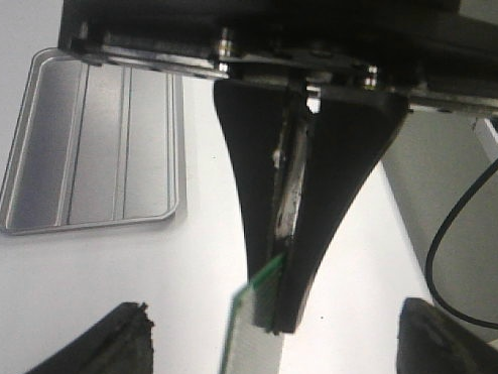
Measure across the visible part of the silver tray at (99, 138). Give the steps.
Real size ≈ 15.3 cm
Edges: (14, 137), (177, 173)
Size in the image = √((177 − 14)² + (173 − 137)²) = 167 px
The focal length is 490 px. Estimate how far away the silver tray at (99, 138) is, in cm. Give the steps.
Distance from the camera = focal length × real size / size in the image = 490 × 15.3 / 167 = 44.9 cm
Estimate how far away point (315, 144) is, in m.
0.13
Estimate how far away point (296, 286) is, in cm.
13.8
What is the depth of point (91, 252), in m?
0.39
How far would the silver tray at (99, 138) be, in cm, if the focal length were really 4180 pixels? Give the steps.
Distance from the camera = focal length × real size / size in the image = 4180 × 15.3 / 167 = 383.0 cm
